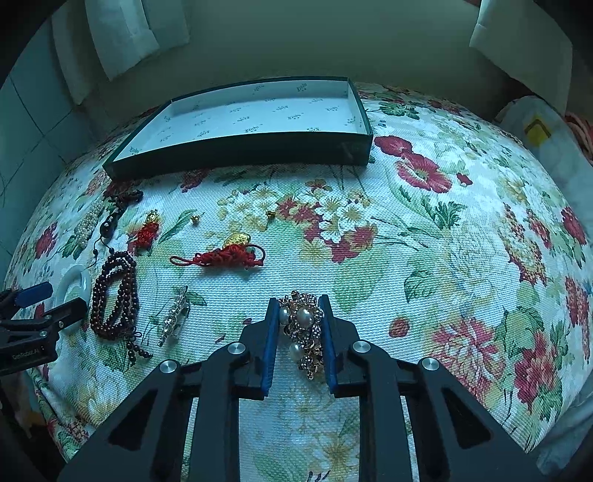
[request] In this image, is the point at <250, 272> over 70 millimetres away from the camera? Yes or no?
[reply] yes
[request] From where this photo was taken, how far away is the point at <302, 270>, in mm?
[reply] 148 millimetres
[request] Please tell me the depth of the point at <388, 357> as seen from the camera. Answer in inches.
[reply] 3 inches
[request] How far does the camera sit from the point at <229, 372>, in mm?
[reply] 65 millimetres
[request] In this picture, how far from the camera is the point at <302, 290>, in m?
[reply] 0.14 metres
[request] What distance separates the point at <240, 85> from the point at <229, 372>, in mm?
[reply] 408 millimetres
